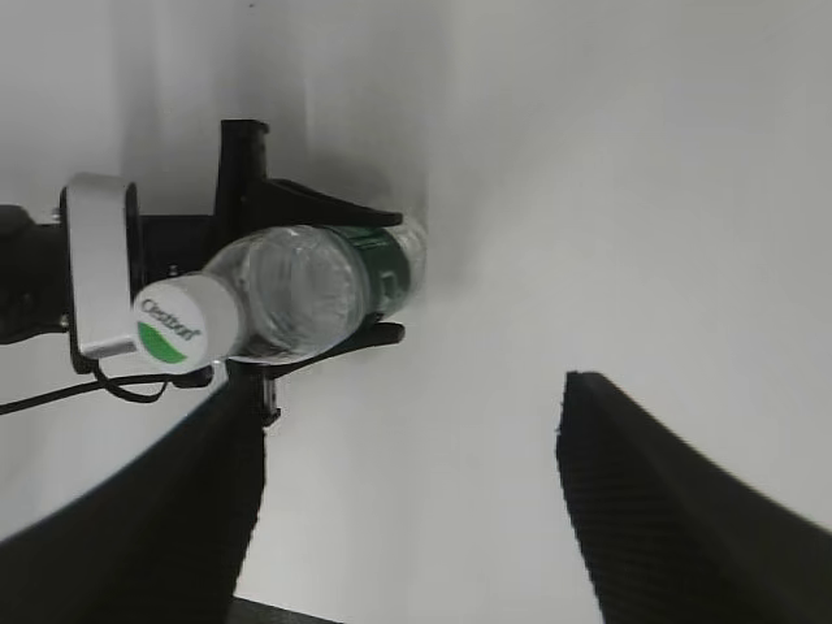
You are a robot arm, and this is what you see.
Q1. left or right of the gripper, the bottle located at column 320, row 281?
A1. Left.

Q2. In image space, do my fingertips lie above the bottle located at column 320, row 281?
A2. No.

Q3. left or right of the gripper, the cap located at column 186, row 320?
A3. Left.

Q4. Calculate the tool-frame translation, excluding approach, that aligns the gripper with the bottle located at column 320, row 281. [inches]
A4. Left: 1.5 in / down: 1.7 in.

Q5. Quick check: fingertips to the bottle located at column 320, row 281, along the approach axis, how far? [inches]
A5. 6.4 in.

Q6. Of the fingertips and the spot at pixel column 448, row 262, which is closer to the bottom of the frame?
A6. The fingertips.

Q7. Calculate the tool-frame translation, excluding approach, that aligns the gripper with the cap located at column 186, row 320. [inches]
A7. Left: 3.0 in / down: 1.2 in.

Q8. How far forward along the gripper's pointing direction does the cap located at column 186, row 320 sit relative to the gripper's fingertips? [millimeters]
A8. 101 mm.

